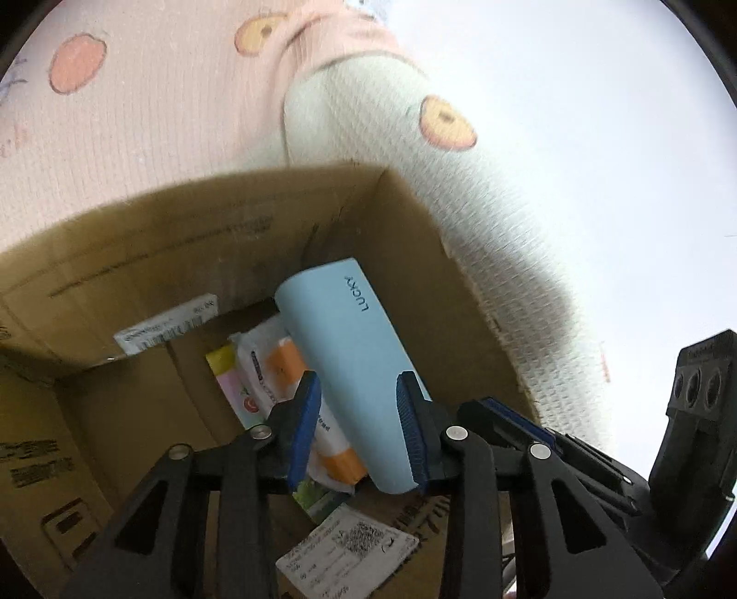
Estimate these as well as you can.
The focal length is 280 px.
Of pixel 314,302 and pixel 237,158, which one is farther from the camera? pixel 237,158
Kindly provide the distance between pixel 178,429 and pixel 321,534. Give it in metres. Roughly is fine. roughly 0.15 meters
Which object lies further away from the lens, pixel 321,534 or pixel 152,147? pixel 152,147
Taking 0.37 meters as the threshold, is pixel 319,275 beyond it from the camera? nope
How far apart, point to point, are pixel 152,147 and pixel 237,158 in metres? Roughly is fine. roughly 0.11 meters
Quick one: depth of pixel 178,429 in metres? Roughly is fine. roughly 0.19 meters
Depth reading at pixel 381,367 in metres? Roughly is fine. roughly 0.18 meters
